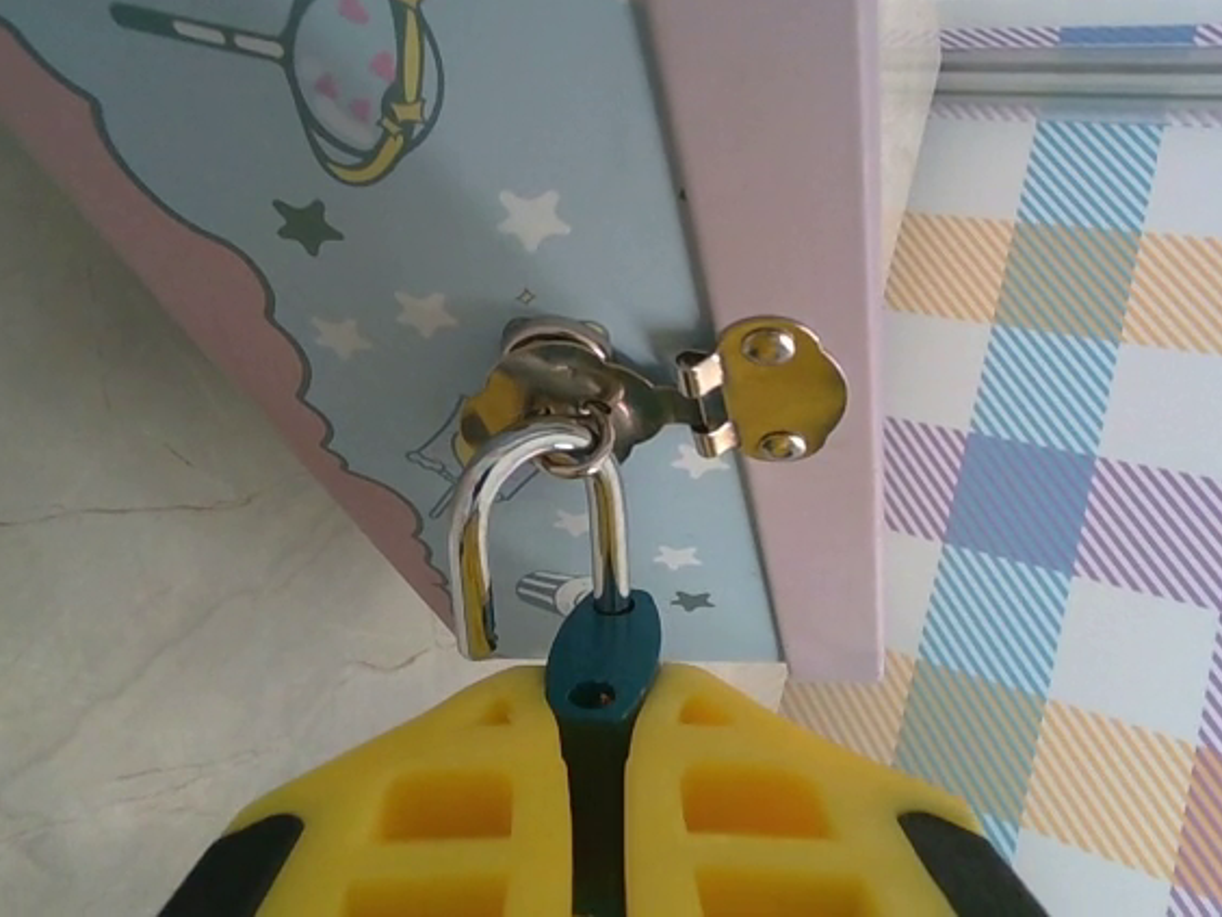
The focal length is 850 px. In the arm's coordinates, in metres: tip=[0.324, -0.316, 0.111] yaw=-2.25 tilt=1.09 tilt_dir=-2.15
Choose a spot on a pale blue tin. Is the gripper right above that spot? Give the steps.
Pale blue tin: at (408, 204)
Going straight down, the gripper lands at: (86, 535)
Error right in the image ≈ 0.002 m
Error up in the image ≈ 0.055 m
Image right, in the arm's axes = (cos(yaw), sin(yaw)) = (cos(-2.25), sin(-2.25)) = (-0.628, -0.778)
Image up, in the arm's axes = (-sin(yaw), cos(yaw)) = (0.778, -0.628)
Move = error right * image right + error up * image up = 0.002 * (-0.628, -0.778) + 0.055 * (0.778, -0.628) = (0.042, -0.036) m
New position = tip + move = (0.324, -0.316) + (0.042, -0.036) = (0.366, -0.352) m
Distance to move = sqrt(0.042^2 + (-0.036)^2) = 0.055 m
Lined up (within 0.02 m)? 0.055 >= 0.02, so no
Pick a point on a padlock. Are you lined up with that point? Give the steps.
Padlock: at (605, 640)
Going straight down, the gripper lands at: (86, 535)
Error right in the image ≈ 0.000 m
Error up in the image ≈ 0.011 m, after correcting for the viewing angle (in raw pixels, the point is below the landing spot)
Image right, in the arm's axes = (cos(yaw), sin(yaw)) = (cos(-2.25), sin(-2.25)) = (-0.628, -0.778)
Image up, in the arm's axes = (-sin(yaw), cos(yaw)) = (0.778, -0.628)
Move = error right * image right + error up * image up = 0.000 * (-0.628, -0.778) + 0.011 * (0.778, -0.628) = (0.009, -0.007) m
New position = tip + move = (0.324, -0.316) + (0.009, -0.007) = (0.333, -0.323) m
Distance to move = sqrt(0.009^2 + (-0.007)^2) = 0.011 m
Lined up (within 0.02 m)? 0.011 < 0.02, so yes
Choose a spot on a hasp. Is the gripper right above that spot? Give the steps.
Hasp: at (765, 386)
Going straight down, the gripper lands at: (86, 535)
Error right in the image ≈ 0.019 m
Error up in the image ≈ 0.034 m
Image right, in the arm's axes = (cos(yaw), sin(yaw)) = (cos(-2.25), sin(-2.25)) = (-0.628, -0.778)
Image up, in the arm's axes = (-sin(yaw), cos(yaw)) = (0.778, -0.628)
Move = error right * image right + error up * image up = 0.019 * (-0.628, -0.778) + 0.034 * (0.778, -0.628) = (0.015, -0.036) m
New position = tip + move = (0.324, -0.316) + (0.015, -0.036) = (0.339, -0.352) m
Distance to move = sqrt(0.015^2 + (-0.036)^2) = 0.039 m
Lined up (within 0.02 m)? 0.039 >= 0.02, so no
